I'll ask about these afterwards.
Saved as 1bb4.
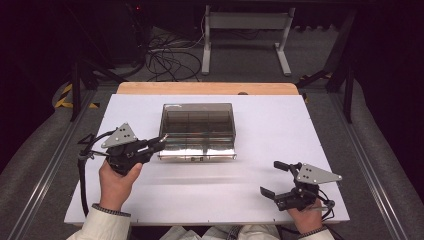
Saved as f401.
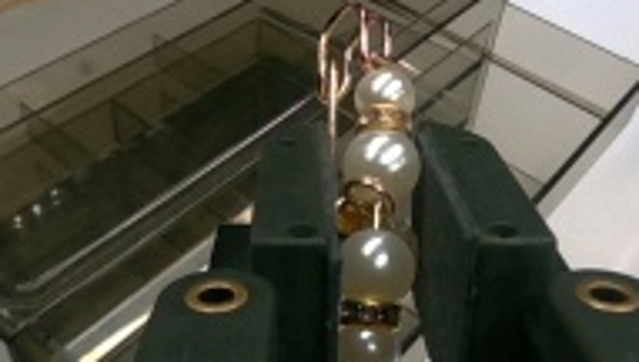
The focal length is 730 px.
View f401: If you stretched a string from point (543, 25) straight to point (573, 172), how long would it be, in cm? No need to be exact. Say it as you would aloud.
eight centimetres

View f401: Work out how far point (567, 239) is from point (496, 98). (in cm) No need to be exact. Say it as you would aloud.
eight centimetres

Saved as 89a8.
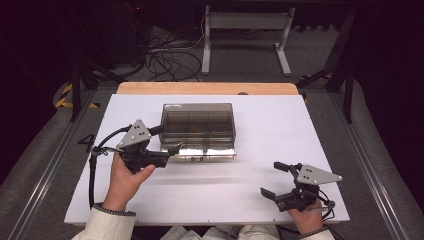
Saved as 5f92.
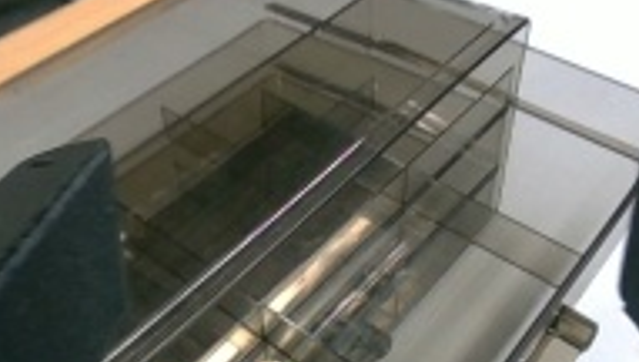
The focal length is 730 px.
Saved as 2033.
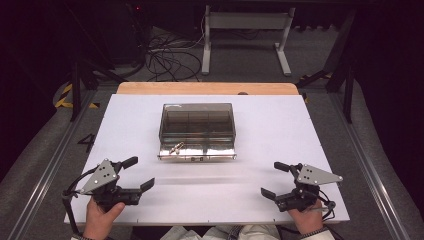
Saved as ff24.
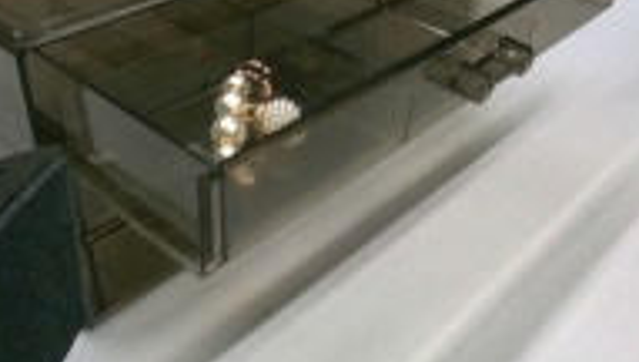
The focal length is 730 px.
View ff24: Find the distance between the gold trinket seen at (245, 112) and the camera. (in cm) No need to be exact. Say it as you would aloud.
twenty-one centimetres

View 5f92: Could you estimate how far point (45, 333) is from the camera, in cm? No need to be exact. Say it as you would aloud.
eight centimetres

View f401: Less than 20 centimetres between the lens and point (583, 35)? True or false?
false

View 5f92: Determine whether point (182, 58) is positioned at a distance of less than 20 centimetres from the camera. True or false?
false

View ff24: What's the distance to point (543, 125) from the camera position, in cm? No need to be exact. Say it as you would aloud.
thirty-six centimetres

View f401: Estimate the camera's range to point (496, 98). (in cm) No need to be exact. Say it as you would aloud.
thirty-two centimetres

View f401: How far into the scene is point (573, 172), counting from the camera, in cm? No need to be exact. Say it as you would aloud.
twenty-four centimetres

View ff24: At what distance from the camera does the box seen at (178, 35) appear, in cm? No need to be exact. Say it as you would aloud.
twenty-three centimetres

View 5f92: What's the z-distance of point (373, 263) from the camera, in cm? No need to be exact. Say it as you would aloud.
twenty-six centimetres

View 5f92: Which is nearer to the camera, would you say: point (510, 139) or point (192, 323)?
point (192, 323)

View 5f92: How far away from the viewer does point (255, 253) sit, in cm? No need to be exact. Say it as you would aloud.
twenty centimetres

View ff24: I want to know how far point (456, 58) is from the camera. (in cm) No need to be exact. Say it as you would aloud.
twenty-two centimetres

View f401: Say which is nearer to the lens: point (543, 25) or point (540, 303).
point (540, 303)

